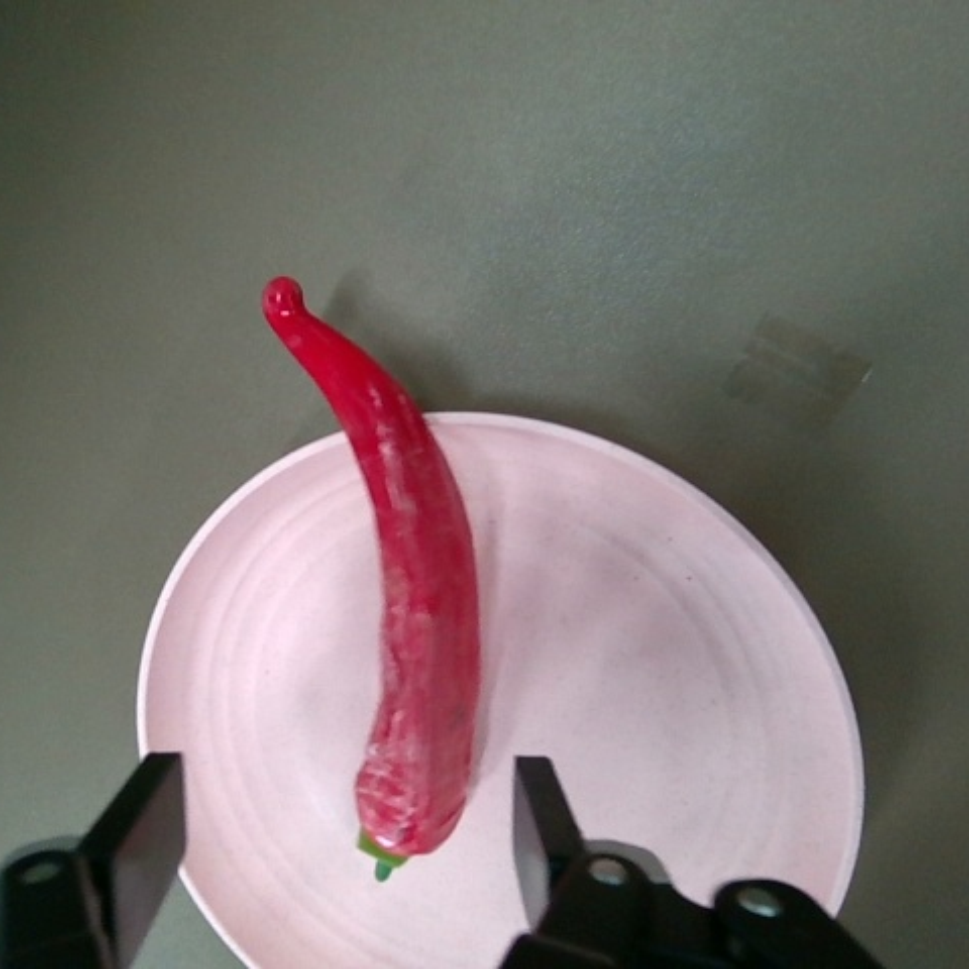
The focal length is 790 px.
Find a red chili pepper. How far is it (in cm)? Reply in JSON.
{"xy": [412, 608], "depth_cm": 21.3}
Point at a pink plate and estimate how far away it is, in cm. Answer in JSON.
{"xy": [655, 667], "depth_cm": 21.0}
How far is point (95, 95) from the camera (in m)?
0.23
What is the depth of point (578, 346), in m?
0.21
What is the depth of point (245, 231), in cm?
22.7
